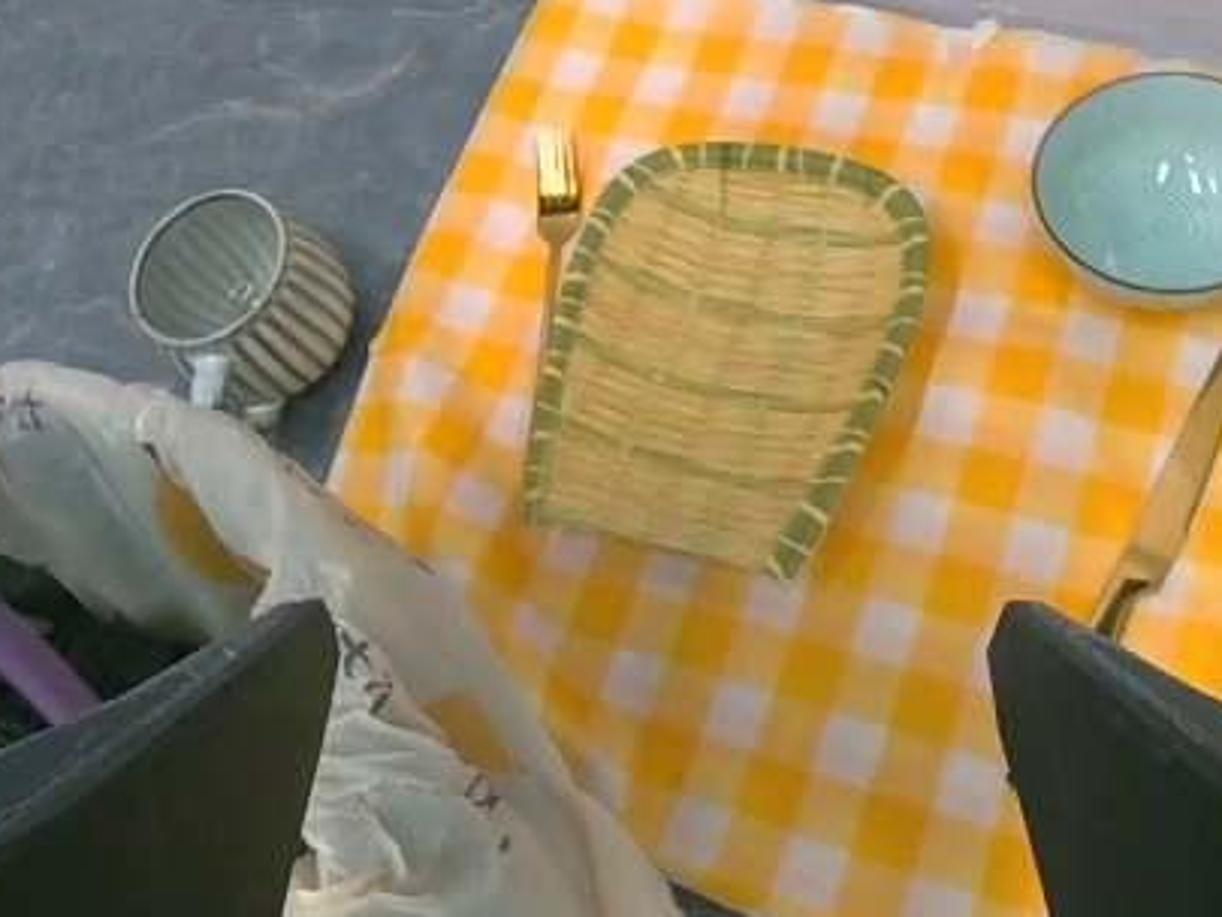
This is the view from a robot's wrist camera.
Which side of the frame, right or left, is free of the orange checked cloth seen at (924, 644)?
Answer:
left
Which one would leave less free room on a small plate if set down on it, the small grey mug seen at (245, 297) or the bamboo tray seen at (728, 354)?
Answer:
the bamboo tray
